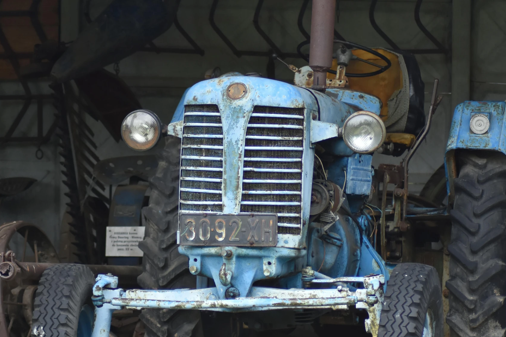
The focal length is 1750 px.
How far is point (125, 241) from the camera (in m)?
12.946
